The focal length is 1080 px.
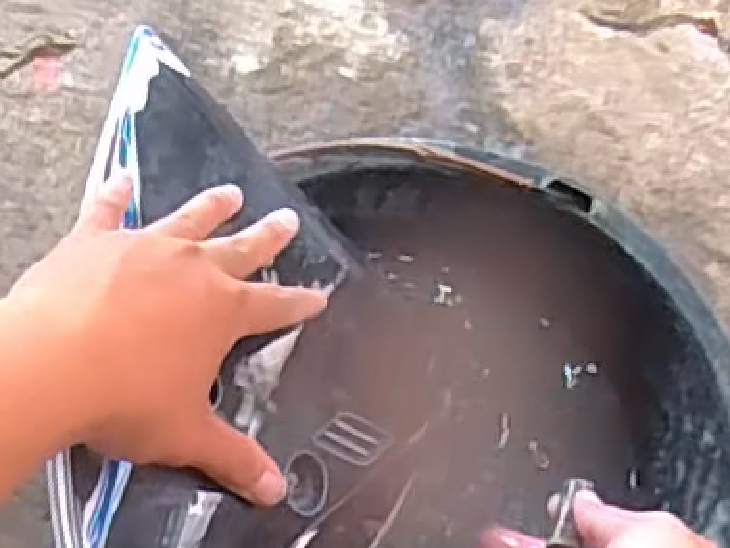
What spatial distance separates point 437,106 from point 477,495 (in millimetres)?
430

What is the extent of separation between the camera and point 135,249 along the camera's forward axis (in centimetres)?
42.3

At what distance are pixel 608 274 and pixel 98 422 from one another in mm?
330

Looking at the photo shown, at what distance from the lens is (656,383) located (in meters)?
0.586

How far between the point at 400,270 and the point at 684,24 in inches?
20.64

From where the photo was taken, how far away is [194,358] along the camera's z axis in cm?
40.9

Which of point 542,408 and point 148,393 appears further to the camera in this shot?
point 542,408

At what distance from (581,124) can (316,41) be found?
233 mm

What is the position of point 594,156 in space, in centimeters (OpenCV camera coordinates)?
(18.5, -9.4, 92.0)

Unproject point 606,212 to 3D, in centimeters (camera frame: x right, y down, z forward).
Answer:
(12.2, -3.0, 57.6)

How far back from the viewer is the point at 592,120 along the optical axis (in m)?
0.939

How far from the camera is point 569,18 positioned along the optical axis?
992 mm

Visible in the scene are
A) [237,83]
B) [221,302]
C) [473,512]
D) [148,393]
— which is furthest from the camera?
[237,83]

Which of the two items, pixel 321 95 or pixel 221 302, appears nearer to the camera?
pixel 221 302

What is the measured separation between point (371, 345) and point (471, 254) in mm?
74

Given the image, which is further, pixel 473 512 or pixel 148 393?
pixel 473 512

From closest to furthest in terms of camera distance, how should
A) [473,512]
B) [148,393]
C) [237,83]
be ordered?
[148,393] → [473,512] → [237,83]

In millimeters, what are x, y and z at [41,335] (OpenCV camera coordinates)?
(-104, 20, 337)

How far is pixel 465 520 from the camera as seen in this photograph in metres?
0.579

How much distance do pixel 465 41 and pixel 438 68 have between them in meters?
0.040

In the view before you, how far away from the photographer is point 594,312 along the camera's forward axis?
23.80 inches

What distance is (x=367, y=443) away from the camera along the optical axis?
53.8cm

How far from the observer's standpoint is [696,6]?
101.1 cm
